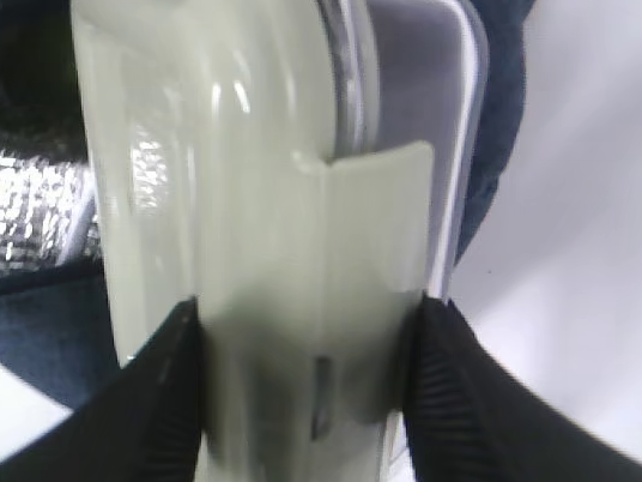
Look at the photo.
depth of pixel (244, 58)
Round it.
Around 9 cm.
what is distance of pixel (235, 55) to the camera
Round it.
Around 9 cm.
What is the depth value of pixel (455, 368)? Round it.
Around 9 cm.
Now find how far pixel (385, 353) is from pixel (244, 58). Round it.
Around 6 cm.
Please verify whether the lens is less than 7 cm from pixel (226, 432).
No.
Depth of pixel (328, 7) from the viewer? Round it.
Around 9 cm.
